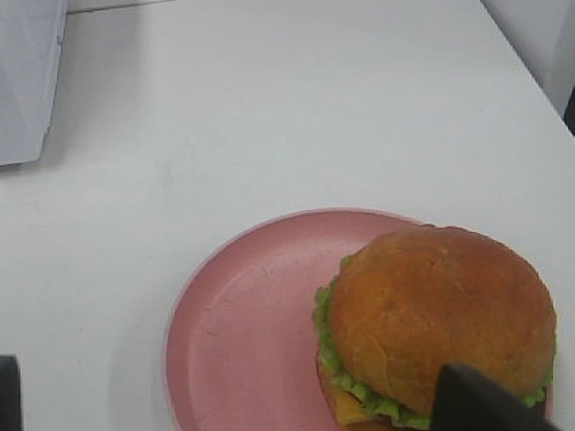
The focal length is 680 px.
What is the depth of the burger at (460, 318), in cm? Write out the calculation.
Actual size ≈ 11.7 cm
Opposite edges: (323, 391), (539, 277)
Size in the image = √((539 - 323)² + (391 - 277)²) = 244 px
Depth = focal length · actual size / size in the image = 680 · 11.7 / 244 = 32.6 cm
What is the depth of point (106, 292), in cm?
44.9
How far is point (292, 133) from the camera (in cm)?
53.6
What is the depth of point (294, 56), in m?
0.60
